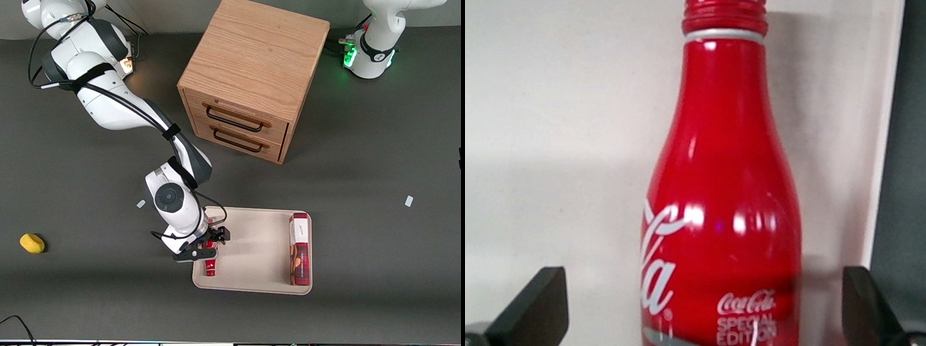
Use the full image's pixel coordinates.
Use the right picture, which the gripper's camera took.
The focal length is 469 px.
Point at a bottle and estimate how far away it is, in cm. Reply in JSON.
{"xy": [724, 224], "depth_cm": 14.6}
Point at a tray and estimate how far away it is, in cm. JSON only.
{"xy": [493, 42], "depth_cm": 20.5}
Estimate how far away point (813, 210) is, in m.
0.18
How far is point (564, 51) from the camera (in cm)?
20.1
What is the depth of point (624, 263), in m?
0.19
